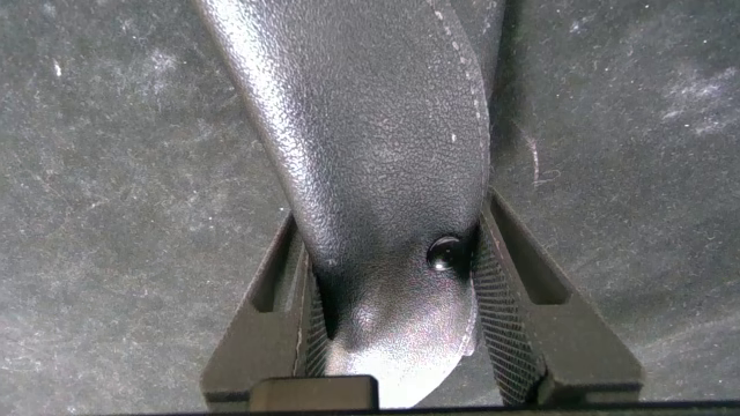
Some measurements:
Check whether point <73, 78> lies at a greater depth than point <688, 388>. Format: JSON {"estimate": false}
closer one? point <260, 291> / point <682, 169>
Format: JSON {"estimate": "point <260, 291>"}
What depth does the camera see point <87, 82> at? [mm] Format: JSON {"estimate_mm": 114}
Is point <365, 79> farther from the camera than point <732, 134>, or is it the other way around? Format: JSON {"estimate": "point <732, 134>"}
